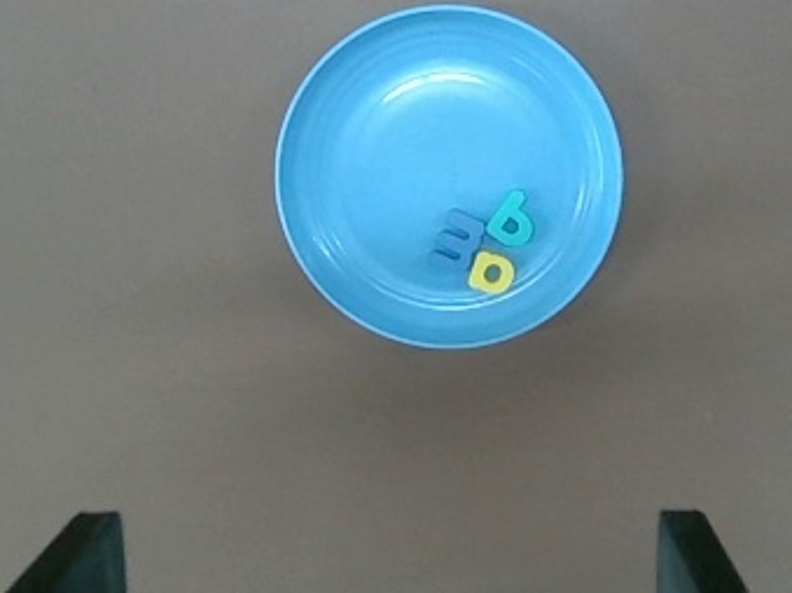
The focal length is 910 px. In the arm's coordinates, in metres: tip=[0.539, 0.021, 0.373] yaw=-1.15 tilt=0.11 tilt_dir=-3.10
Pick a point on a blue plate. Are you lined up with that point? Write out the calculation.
Blue plate: at (447, 145)
Going straight down, the gripper lands at: (460, 174)
Gap right in the image ≈ -0.007 m
Gap up in the image ≈ 0.016 m
Image right, in the arm's axes = (cos(yaw), sin(yaw)) = (cos(-1.15), sin(-1.15)) = (0.408, -0.913)
Image up, in the arm's axes = (-sin(yaw), cos(yaw)) = (0.913, 0.408)
Move = gap right × image right + gap up × image up = -0.007 × (0.408, -0.913) + 0.016 × (0.913, 0.408) = (0.012, 0.013) m
Goal = tip + move = (0.539, 0.021) + (0.012, 0.013) = (0.551, 0.034) m
Length of the move = √(0.012² + 0.013²) = 0.018 m
Lined up (within 0.02 m)? 0.018 < 0.02, so yes
